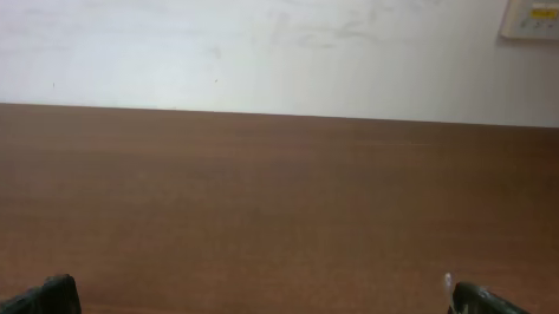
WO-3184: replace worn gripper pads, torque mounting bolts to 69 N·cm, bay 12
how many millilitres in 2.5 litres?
2.5 litres is 2500 millilitres.
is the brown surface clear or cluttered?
Clear, nothing on it
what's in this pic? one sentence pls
A bare brown surface against a scuffed white wall, with dark gripper tips showing at the bottom corners.
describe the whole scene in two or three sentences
A plain brown, wood-like surface fills most of the view, with nothing set down on it. Behind it is a white wall with faint scuffs and part of a pale panel with a yellow patch at the upper right. Dark gripper tips poke in at the two bottom corners.
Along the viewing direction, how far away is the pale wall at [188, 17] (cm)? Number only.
55.8
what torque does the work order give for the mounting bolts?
The mounting bolts should be torqued to 69 N·cm.
